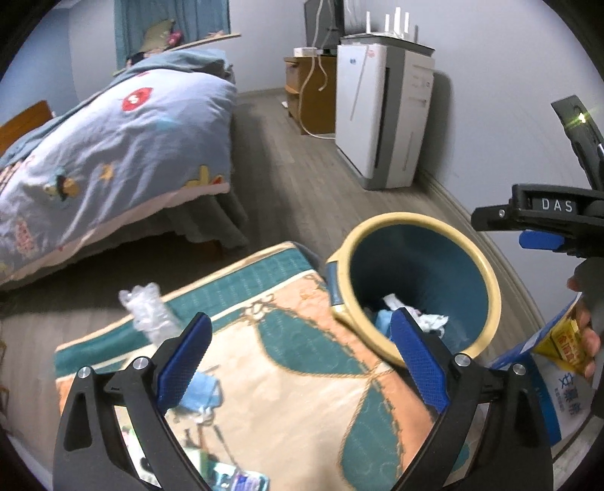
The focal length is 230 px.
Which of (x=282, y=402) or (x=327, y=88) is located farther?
(x=327, y=88)

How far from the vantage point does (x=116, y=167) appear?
0.337m

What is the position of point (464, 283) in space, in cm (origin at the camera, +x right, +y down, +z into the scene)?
(28.4, 6.0, 33.1)

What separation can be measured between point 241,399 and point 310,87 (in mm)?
1356

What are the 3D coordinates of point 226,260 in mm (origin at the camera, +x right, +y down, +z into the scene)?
(-222, 30, 656)

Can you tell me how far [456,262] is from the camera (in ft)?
1.137

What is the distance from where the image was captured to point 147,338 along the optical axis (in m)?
0.257

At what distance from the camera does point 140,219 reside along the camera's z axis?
1.365 ft

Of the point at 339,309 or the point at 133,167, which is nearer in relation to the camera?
the point at 339,309

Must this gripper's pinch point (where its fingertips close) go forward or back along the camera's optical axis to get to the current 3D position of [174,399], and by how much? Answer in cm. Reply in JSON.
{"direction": "back", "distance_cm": 6.8}

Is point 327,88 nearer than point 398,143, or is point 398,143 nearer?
point 398,143

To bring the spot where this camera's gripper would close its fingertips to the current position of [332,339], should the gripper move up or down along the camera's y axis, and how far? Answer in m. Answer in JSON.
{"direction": "down", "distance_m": 0.073}

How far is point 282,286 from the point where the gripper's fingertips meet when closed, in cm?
18.6

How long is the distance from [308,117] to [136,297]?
1.295 meters

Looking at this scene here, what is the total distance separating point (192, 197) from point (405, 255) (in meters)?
0.409

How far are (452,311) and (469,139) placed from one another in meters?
0.598

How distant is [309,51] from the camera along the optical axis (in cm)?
91.3

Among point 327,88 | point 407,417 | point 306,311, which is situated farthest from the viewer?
point 327,88

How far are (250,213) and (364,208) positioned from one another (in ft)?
1.334

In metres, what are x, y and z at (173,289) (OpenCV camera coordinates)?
(-0.366, 0.114, 0.583)

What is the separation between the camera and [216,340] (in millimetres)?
265

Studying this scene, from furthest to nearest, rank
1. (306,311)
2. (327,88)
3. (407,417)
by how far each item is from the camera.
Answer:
1. (327,88)
2. (306,311)
3. (407,417)

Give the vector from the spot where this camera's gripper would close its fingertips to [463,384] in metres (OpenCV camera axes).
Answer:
(0.052, 0.009, -0.078)

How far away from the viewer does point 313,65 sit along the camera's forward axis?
3.143 ft

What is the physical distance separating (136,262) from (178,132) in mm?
542

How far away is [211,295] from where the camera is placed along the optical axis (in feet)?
1.004

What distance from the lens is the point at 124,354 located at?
236 millimetres
